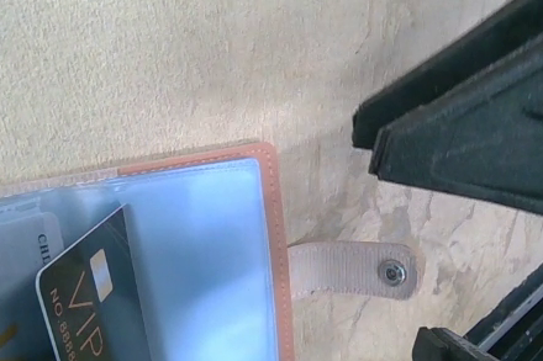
**Which way to the black VIP card located at (84, 283) from the tool tip, left or right?**
Left

